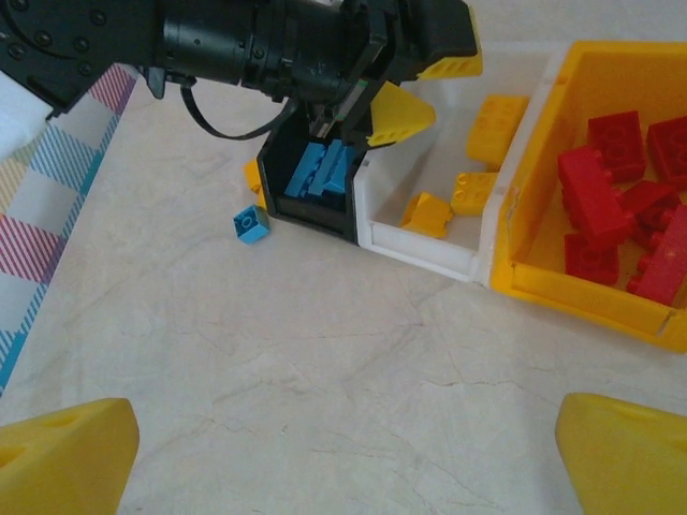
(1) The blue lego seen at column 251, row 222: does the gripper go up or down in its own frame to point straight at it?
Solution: Down.
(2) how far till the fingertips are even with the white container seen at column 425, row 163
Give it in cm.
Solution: 34.0cm.
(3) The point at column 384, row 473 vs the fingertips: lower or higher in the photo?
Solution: Lower.
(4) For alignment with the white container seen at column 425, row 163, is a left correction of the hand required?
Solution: No.
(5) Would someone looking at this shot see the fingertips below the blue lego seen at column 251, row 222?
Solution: Yes.
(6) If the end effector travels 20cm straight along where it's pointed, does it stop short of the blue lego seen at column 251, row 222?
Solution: Yes.
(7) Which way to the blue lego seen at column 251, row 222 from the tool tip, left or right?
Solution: Left.
